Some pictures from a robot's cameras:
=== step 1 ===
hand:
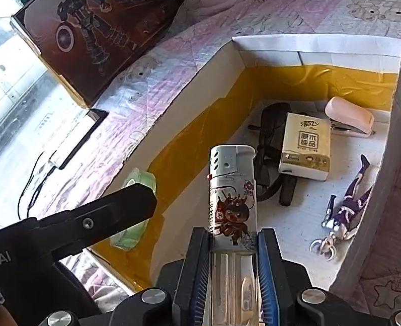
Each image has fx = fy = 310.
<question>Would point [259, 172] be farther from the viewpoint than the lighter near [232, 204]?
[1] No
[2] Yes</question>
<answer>2</answer>
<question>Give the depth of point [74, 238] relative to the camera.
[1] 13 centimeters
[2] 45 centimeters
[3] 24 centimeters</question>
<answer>1</answer>
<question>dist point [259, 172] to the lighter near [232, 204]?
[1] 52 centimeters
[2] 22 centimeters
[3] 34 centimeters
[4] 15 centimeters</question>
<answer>2</answer>
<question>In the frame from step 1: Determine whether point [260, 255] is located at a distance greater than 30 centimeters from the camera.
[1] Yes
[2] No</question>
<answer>2</answer>
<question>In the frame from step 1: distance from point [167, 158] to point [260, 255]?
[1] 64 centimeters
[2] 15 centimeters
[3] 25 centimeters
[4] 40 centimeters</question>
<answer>3</answer>
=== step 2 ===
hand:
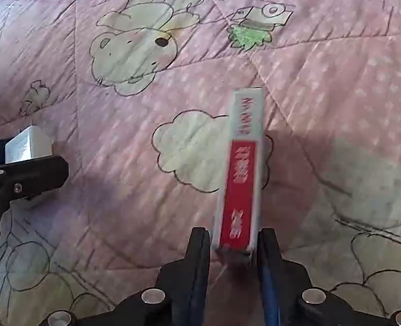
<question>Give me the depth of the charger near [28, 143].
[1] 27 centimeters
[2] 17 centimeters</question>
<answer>2</answer>
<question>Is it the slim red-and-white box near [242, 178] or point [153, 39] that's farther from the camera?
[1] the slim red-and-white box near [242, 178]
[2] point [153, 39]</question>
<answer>2</answer>
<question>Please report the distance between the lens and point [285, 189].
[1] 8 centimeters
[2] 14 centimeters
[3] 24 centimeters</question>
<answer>2</answer>
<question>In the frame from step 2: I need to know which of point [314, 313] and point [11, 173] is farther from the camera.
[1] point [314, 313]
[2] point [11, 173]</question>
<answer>2</answer>
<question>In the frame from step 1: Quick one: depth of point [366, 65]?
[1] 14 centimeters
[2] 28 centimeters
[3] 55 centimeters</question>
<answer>2</answer>
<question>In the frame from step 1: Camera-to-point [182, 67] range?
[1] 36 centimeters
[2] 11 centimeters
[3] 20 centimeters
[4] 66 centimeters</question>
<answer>4</answer>
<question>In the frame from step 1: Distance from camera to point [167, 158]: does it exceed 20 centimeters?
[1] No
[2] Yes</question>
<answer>2</answer>
